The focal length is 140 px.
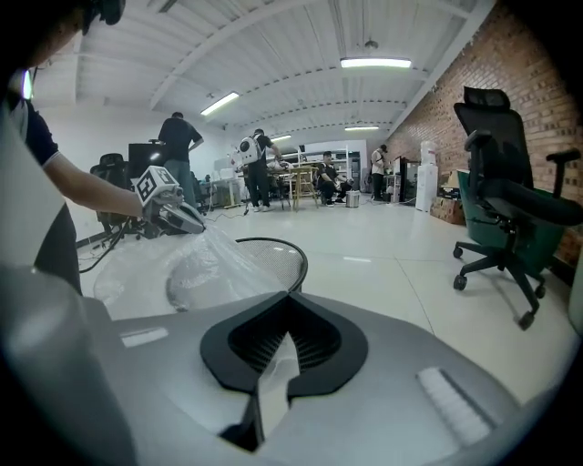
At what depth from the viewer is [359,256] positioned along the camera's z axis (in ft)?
2.398

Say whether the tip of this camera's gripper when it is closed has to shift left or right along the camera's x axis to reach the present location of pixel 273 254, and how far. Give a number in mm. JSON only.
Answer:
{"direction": "left", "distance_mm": 31}

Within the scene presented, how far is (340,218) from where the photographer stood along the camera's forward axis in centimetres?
163.1

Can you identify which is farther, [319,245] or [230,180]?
[230,180]

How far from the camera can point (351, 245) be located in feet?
2.872

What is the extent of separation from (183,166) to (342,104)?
14.254 feet

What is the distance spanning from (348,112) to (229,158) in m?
4.065

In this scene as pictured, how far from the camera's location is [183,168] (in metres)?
1.536

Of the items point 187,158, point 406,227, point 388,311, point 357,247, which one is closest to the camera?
point 388,311

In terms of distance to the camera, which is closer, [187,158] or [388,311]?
[388,311]

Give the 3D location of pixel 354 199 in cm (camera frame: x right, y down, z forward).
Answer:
(118.8, -52.5, 239.6)

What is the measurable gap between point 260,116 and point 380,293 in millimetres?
5329

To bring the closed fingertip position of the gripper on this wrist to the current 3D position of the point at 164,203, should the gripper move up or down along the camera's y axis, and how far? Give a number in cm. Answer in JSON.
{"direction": "up", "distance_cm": 10.6}

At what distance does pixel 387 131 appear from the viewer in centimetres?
402.0

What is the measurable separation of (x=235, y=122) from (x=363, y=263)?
554.4cm

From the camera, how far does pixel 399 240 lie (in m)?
0.881

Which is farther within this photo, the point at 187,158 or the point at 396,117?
the point at 396,117

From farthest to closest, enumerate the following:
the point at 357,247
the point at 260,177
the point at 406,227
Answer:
the point at 260,177, the point at 406,227, the point at 357,247

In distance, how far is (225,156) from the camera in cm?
414.8

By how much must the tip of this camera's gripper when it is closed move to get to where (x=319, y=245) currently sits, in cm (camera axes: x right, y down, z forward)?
(20.0, 6.4, 81.1)

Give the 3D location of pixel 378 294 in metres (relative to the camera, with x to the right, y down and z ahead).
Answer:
(0.329, 0.250, 0.436)

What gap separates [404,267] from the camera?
22.33 inches

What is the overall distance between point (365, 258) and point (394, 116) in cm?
551.1

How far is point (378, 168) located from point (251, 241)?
13.678ft

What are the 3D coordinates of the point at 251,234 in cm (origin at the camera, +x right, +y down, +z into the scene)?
(-35.0, 5.7, 121.3)

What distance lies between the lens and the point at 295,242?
3.238 ft

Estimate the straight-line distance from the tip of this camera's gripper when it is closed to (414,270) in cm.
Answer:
75.9
